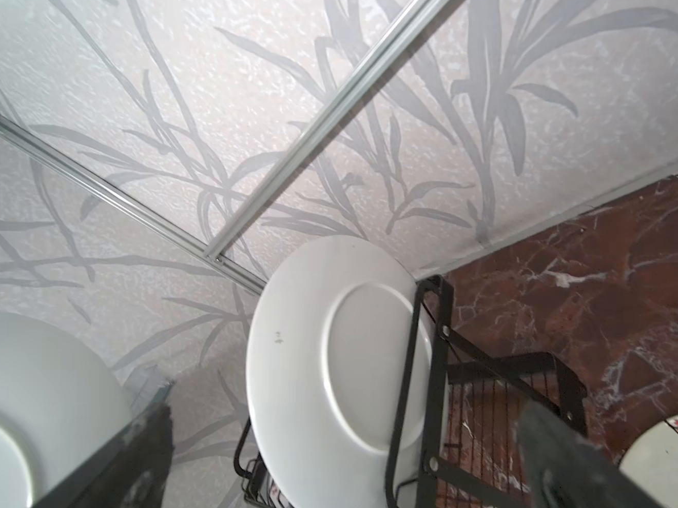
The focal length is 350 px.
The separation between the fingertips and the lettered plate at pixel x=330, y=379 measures 14 cm.
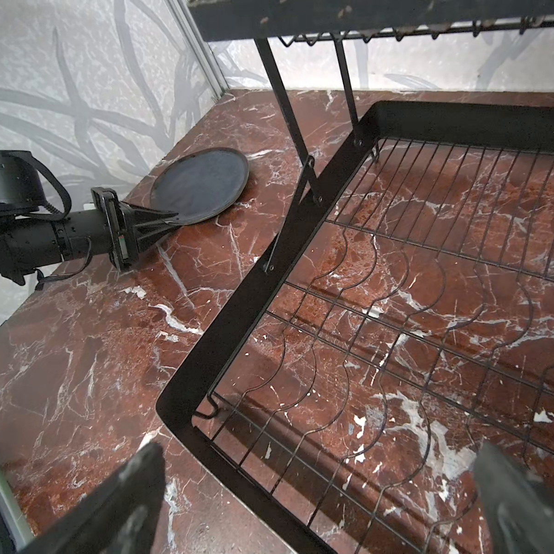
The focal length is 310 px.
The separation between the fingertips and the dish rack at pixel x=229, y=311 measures 22 cm.
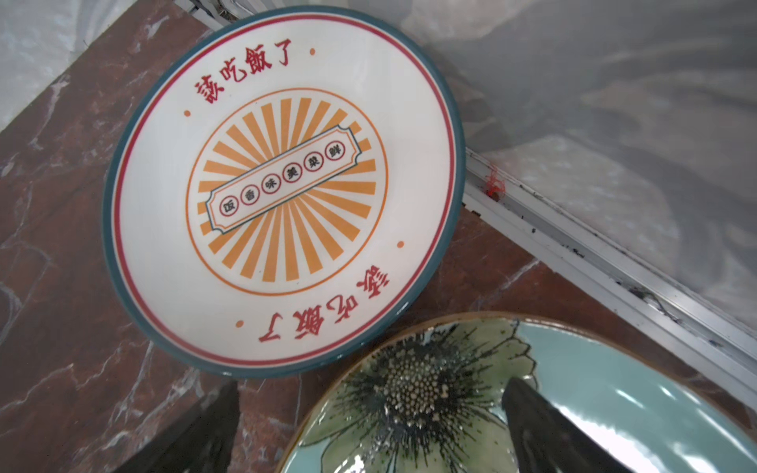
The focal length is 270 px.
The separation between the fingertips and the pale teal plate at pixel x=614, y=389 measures 10 cm.
